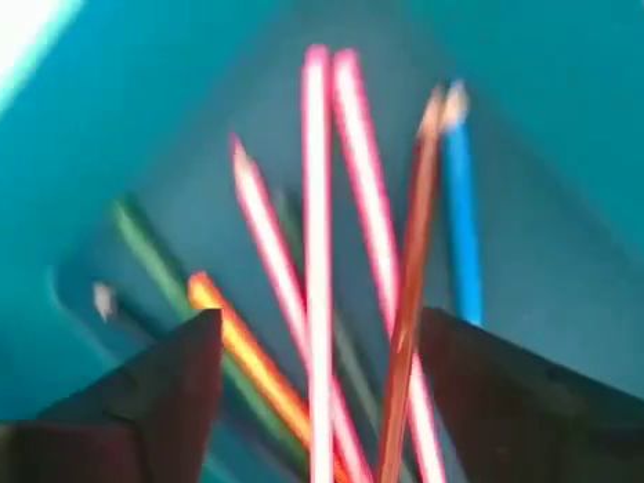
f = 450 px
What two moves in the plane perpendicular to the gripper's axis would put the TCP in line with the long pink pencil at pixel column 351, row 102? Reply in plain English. In the gripper's frame, pointing the fingers straight at the long pink pencil at pixel column 351, row 102 calls for a shift of 12 millimeters right and 52 millimeters up.
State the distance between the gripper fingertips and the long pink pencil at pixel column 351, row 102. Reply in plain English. Measured at the fingertips, my distance to the long pink pencil at pixel column 351, row 102 is 75 millimeters.
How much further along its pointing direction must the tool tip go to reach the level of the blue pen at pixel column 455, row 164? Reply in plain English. The approach depth from the fingertips to the blue pen at pixel column 455, row 164 is about 46 millimeters.
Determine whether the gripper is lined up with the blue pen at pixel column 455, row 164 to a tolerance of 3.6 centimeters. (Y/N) N
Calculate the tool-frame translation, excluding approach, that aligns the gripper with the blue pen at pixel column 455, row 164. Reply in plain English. The in-plane displacement from the gripper axis to the blue pen at pixel column 455, row 164 amounts to 44 millimeters right and 33 millimeters up.
